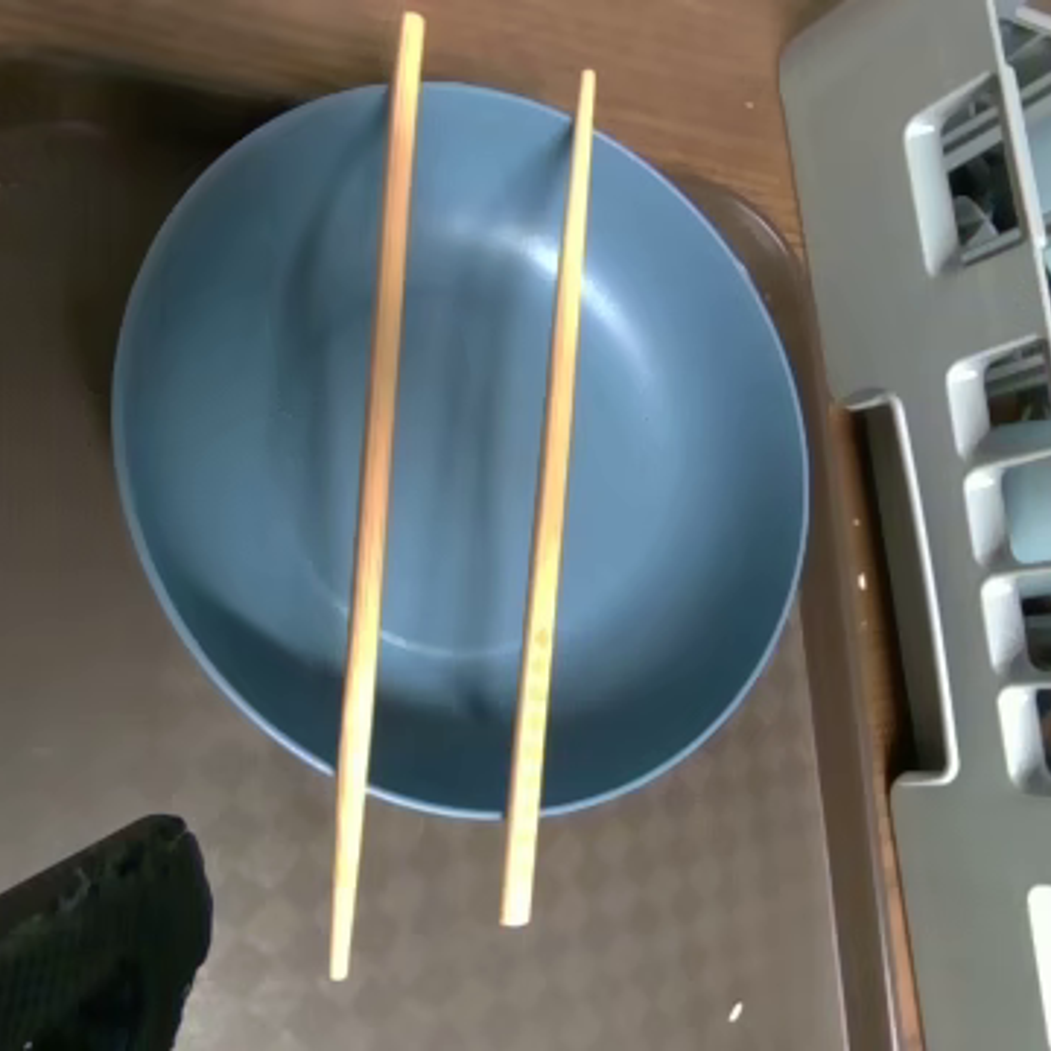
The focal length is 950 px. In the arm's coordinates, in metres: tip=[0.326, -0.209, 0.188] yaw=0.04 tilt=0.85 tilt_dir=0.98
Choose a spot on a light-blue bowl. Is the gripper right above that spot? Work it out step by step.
Light-blue bowl: at (240, 375)
Where the gripper would land: (236, 766)
Offset right in the picture ~ -0.009 m
Offset up in the picture ~ 0.104 m
Picture right, in the arm's axes = (cos(yaw), sin(yaw)) = (cos(0.04), sin(0.04)) = (0.999, 0.040)
Picture up, in the arm's axes = (-sin(yaw), cos(yaw)) = (-0.040, 0.999)
Move = offset right * picture right + offset up * picture up = -0.009 * (0.999, 0.040) + 0.104 * (-0.040, 0.999) = (-0.013, 0.104) m
New position = tip + move = (0.326, -0.209) + (-0.013, 0.104) = (0.313, -0.105) m
Distance to move = sqrt((-0.013)**2 + 0.104**2) = 0.105 m
Lined up (within 0.02 m)? 0.105 >= 0.02, so no
